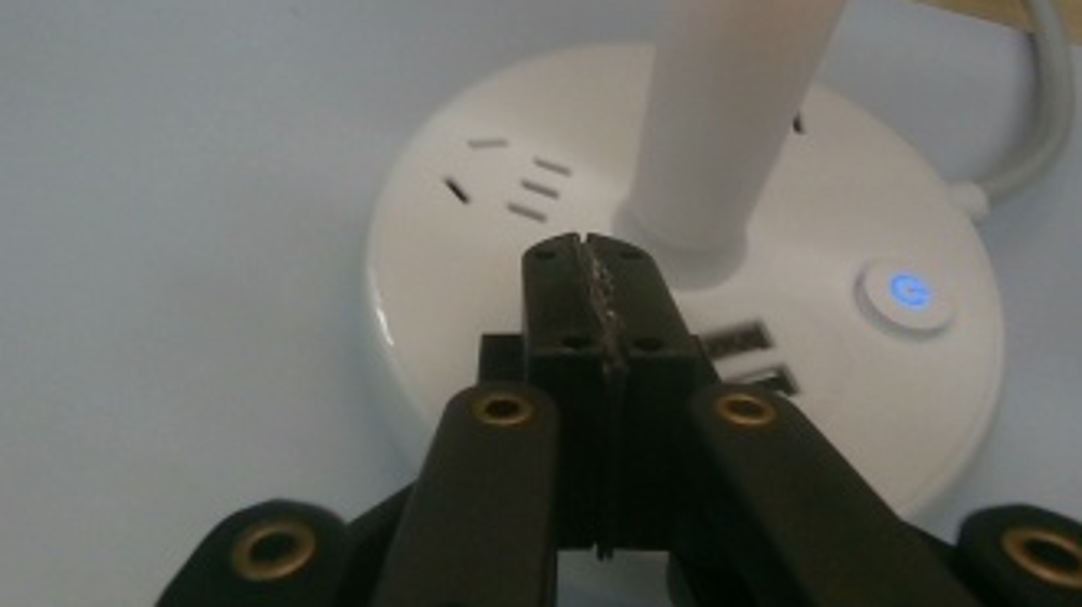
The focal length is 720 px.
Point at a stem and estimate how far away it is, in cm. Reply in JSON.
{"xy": [752, 63], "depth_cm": 8.9}
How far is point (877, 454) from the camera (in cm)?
10.8
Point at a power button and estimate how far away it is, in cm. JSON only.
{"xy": [909, 293], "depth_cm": 12.2}
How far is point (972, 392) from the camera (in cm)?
11.4
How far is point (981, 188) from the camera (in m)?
0.165
